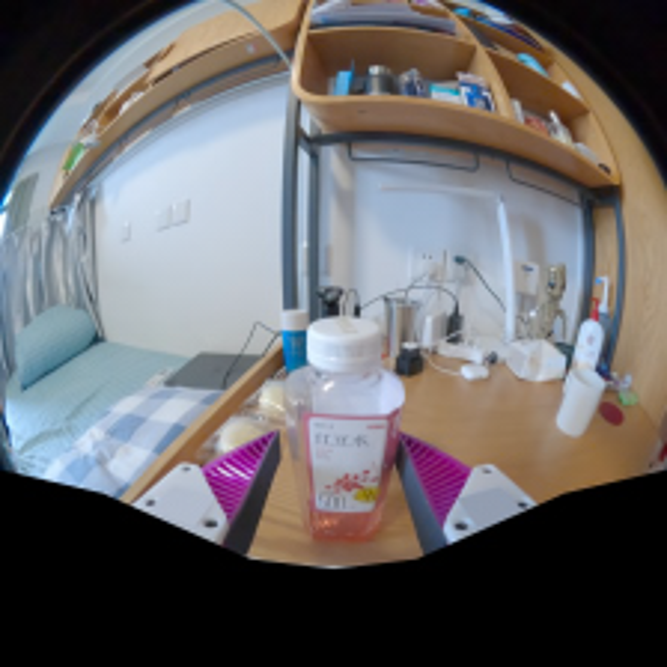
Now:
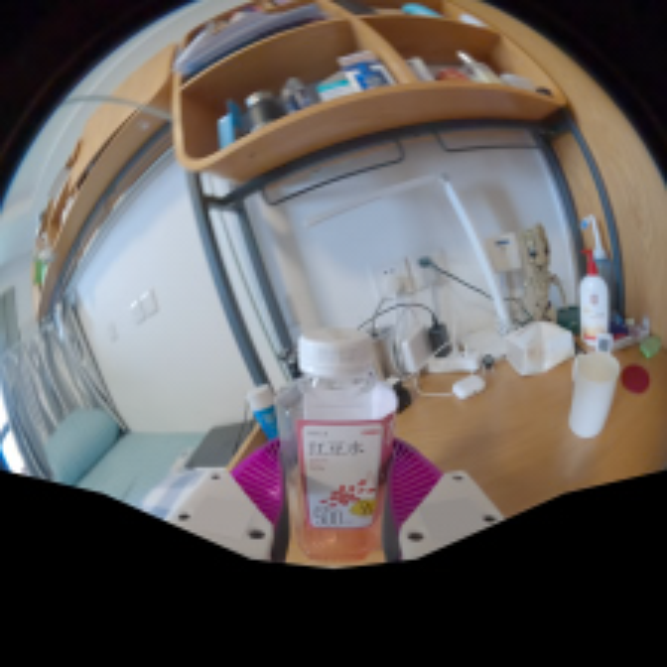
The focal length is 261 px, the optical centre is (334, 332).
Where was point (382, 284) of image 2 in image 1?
[418, 265]
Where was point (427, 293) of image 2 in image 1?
[452, 286]
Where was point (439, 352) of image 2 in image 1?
[451, 338]
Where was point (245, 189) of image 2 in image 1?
[333, 137]
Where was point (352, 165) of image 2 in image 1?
[427, 157]
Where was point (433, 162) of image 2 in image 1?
[493, 182]
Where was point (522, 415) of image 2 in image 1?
[518, 405]
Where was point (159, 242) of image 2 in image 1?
[214, 158]
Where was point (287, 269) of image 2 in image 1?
[337, 221]
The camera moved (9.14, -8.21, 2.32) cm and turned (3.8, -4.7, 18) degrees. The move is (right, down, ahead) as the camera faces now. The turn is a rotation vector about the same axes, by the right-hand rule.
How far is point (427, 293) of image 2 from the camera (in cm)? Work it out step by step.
In image 1: (452, 286)
Lens distortion: too large to triangulate
Depth by eye: about 56.7 cm
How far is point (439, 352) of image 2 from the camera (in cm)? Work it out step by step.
In image 1: (451, 338)
Lens distortion: too large to triangulate
Depth by eye: about 50.6 cm
